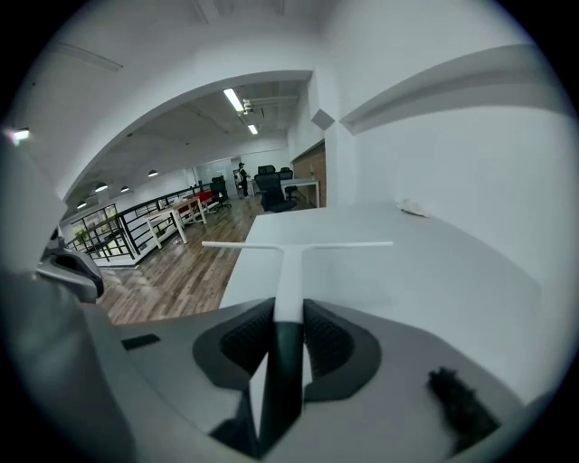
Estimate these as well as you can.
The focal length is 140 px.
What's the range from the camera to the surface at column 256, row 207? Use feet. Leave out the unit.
13.7
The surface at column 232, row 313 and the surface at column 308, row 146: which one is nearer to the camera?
surface at column 232, row 313
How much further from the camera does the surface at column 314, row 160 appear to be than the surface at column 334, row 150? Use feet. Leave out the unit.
4.9
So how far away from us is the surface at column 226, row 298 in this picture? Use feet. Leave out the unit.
0.9
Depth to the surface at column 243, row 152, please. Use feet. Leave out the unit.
16.4
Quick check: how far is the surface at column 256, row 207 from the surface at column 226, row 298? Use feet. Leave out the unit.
13.5
